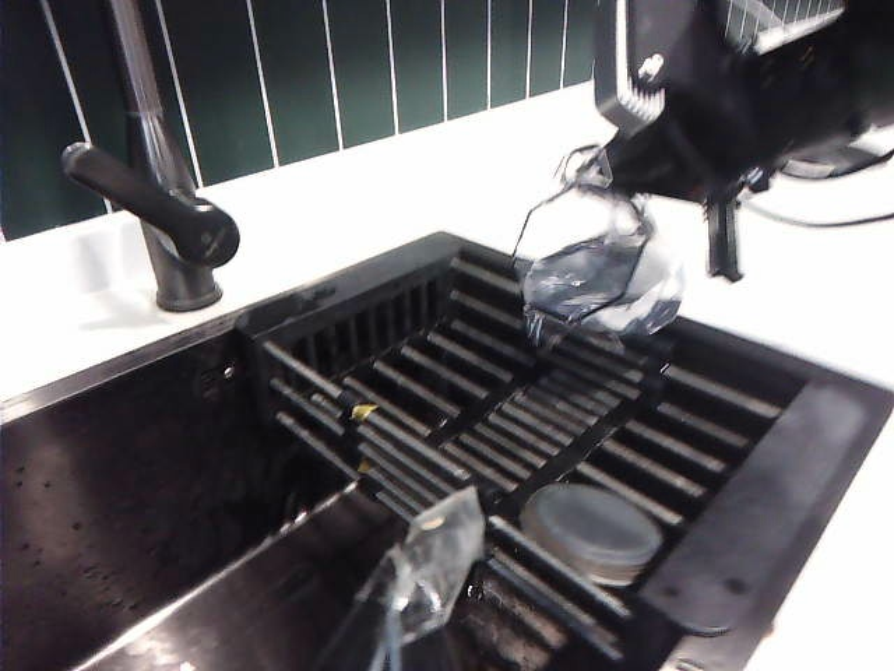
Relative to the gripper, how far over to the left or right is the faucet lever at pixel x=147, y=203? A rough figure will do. left: 18 cm
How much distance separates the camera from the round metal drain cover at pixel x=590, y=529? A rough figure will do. 36 cm
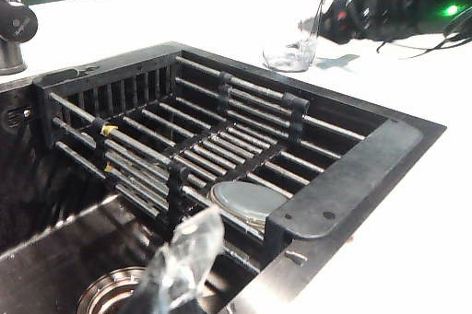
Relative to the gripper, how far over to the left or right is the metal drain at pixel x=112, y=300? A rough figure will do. left: 10 cm
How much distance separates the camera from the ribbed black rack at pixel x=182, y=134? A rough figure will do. 53 cm
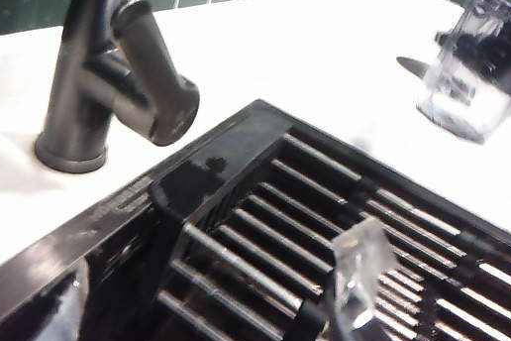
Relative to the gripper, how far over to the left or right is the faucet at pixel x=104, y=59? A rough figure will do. left: 7 cm
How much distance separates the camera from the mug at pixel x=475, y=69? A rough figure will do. 36 cm
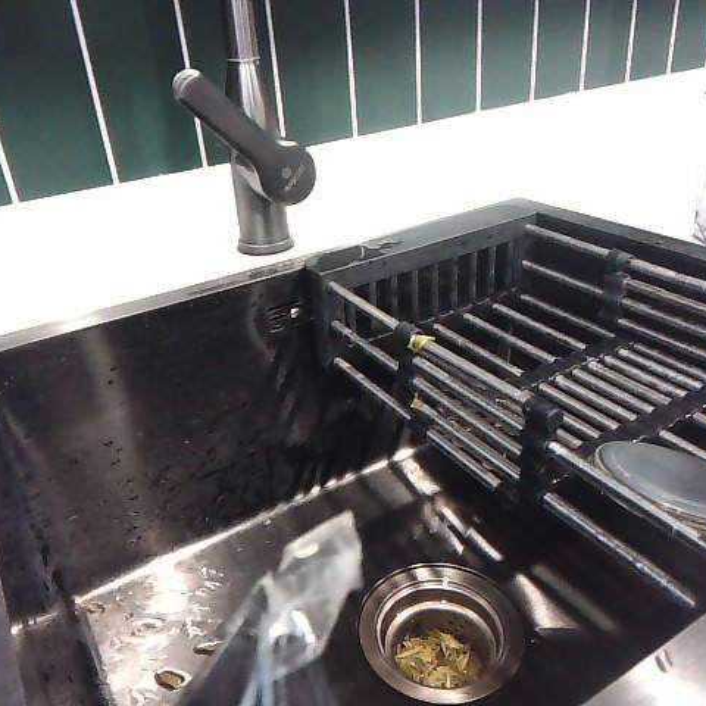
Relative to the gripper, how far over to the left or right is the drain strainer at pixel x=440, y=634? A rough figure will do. right: 8 cm
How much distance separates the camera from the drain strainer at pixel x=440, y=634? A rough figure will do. 46 cm
